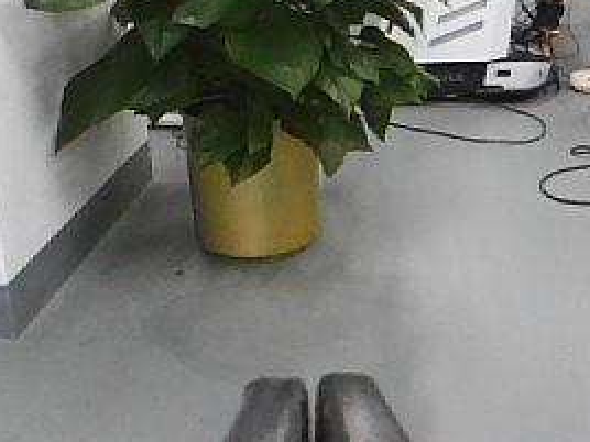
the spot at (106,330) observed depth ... 214.3 centimeters.
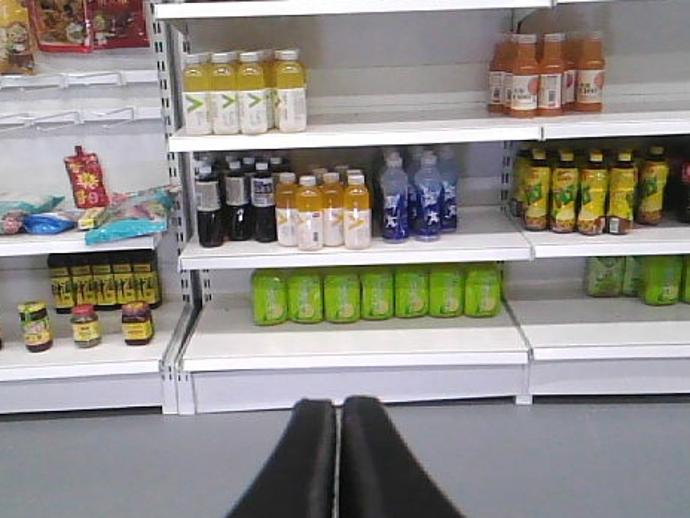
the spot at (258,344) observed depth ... 192.1 centimeters.
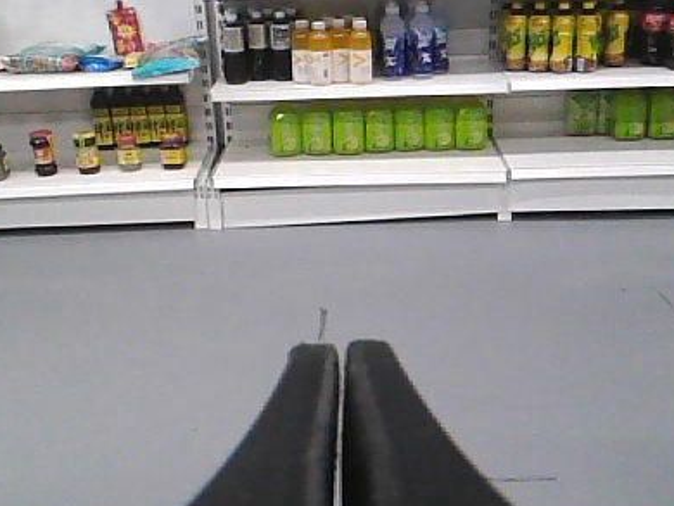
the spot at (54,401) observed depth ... 180.3 centimeters.
